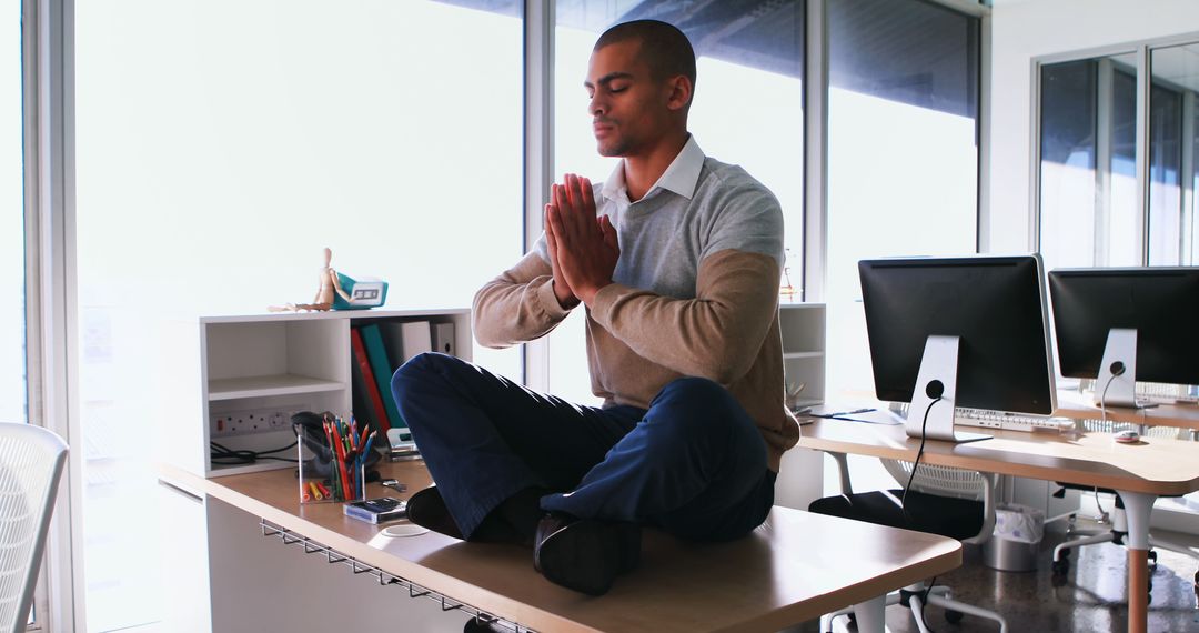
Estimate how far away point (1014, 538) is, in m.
3.943
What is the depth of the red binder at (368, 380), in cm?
255.5
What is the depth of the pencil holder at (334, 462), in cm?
200.0
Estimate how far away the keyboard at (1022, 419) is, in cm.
292.6
